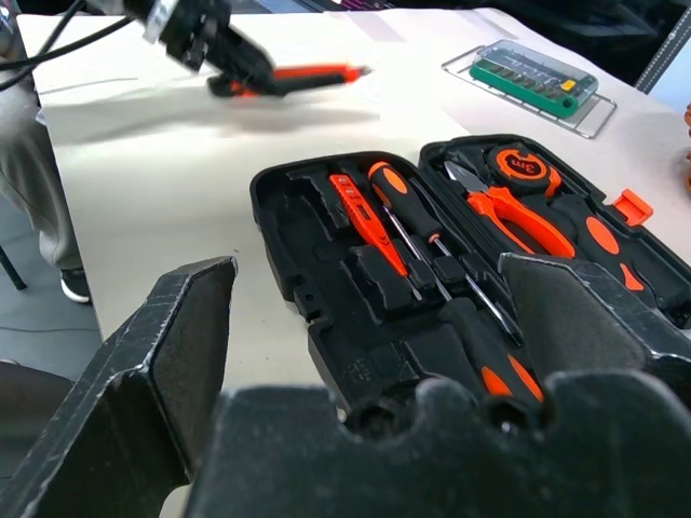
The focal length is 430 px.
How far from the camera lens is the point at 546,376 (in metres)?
0.081

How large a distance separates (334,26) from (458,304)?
528 mm

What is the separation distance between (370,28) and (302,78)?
316 mm

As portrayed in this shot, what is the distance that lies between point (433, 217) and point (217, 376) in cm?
25.9

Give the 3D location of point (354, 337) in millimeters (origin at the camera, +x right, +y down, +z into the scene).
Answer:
(8, 46, 246)

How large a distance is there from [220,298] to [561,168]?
37.5 cm

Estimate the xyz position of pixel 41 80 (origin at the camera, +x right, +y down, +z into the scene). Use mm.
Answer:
(-278, -165, 394)

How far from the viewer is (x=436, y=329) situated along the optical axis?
24.6 cm

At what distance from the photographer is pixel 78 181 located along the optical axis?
1.026 ft

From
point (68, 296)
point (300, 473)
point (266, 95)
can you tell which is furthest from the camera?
point (68, 296)

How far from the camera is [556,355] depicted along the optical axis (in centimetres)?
7.7

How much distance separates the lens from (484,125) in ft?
1.564

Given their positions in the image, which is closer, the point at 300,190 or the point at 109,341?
the point at 109,341

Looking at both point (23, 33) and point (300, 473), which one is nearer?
point (300, 473)

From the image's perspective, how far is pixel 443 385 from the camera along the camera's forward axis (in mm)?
54

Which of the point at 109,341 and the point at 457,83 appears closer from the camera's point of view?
the point at 109,341

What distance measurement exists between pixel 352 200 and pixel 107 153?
0.201 m

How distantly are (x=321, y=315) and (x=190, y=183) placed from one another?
16.2 cm

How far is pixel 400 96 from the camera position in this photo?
494 millimetres

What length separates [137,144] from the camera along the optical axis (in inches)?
13.81

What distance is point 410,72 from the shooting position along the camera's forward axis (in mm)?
551

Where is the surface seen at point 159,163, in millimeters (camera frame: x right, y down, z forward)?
(-144, -75, 339)

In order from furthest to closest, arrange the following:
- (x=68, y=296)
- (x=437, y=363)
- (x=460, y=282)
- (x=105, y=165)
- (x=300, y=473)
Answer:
(x=68, y=296)
(x=105, y=165)
(x=460, y=282)
(x=437, y=363)
(x=300, y=473)
